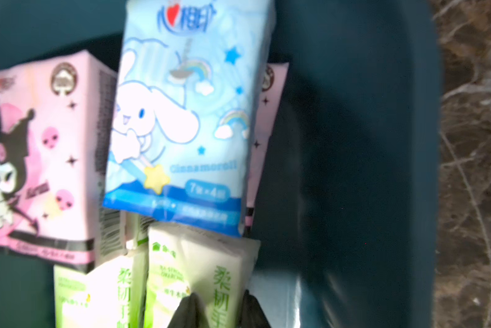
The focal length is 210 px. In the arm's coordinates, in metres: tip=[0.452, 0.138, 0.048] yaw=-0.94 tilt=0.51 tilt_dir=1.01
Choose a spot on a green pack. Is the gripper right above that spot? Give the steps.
Green pack: pixel (197, 270)
Where the gripper would land: (217, 303)
Offset right in the image ≈ -0.006 m
Offset up in the image ≈ 0.018 m
Image right, in the arm's axes = (cos(yaw), sin(yaw)) = (cos(-0.94), sin(-0.94)) = (0.590, -0.808)
Image up, in the arm's axes = (-sin(yaw), cos(yaw)) = (0.808, 0.590)
Move = offset right × image right + offset up × image up = -0.006 × (0.590, -0.808) + 0.018 × (0.808, 0.590) = (0.011, 0.015) m
Goal = tip + move = (0.452, 0.138) + (0.011, 0.015) = (0.463, 0.153) m
Length of the move = √(0.011² + 0.015²) = 0.019 m
Lined up (within 0.02 m)? 0.019 < 0.02, so yes
